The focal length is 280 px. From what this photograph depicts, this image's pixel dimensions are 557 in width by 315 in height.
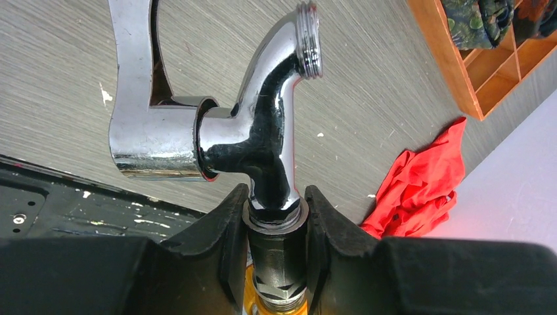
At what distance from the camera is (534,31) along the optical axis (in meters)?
0.384

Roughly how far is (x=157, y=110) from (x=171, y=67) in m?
0.229

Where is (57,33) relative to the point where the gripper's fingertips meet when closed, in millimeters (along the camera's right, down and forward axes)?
(-183, -124, 87)

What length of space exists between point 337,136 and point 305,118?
7.6cm

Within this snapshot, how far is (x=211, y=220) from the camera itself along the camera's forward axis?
96mm

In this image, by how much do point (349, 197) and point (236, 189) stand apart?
451mm

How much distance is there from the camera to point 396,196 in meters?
0.599

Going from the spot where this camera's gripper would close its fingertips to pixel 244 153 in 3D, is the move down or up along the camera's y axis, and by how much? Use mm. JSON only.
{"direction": "up", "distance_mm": 20}

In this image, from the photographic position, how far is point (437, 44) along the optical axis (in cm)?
39.8

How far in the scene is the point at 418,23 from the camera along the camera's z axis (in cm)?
38.5

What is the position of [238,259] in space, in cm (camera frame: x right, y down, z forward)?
(-1.5, 3.9, 10.9)

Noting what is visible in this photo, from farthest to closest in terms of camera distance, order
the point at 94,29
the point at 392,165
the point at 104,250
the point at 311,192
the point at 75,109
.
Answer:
the point at 392,165 > the point at 75,109 > the point at 94,29 > the point at 311,192 > the point at 104,250

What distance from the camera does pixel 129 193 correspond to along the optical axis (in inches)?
13.69

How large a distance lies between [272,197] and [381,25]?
0.353 metres

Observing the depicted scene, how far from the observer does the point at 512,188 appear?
26.40 inches

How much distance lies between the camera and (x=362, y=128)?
0.459 meters

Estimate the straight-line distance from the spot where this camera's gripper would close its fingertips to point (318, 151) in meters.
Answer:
0.305

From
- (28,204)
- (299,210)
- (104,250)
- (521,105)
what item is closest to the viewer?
(104,250)

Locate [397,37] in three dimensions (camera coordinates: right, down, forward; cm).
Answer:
(16.4, -16.8, 38.8)

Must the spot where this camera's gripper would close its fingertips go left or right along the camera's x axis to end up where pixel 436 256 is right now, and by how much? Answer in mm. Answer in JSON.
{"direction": "right", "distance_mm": 21}

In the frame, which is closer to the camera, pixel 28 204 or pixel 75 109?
pixel 75 109

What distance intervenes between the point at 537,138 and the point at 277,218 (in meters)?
0.843

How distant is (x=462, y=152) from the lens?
64.9 centimetres

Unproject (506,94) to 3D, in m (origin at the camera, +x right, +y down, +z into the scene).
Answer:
(0.406, -0.116, 0.499)

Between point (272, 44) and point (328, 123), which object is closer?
point (272, 44)

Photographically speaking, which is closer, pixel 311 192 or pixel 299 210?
pixel 299 210

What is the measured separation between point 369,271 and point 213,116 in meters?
0.066
